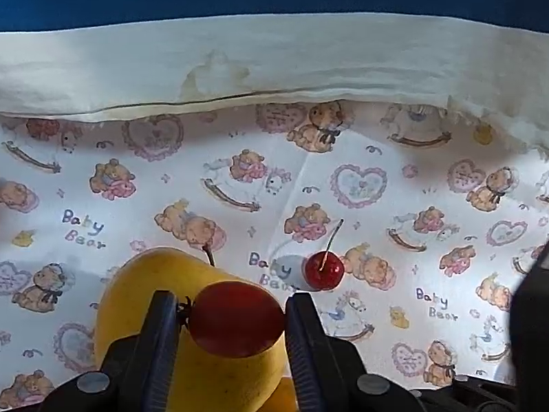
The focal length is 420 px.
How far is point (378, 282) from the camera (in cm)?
29.2
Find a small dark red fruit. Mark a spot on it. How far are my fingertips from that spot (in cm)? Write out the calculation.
Where the fingertips would meet: pixel (225, 304), depth ≈ 13.1 cm
Small dark red fruit: pixel (237, 317), depth ≈ 11.5 cm
Forward = object depth − fingertip depth = 11.5 − 13.1 = -1.6 cm
Right of the fingertips ≈ 0.3 cm
Down from the fingertips ≈ 0.0 cm
Distance = √(forward² + right² + down²) = √((-1.6)² + 0.3² + 0.0²) = 1.6 cm
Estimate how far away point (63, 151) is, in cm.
25.0
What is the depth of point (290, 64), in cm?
17.2
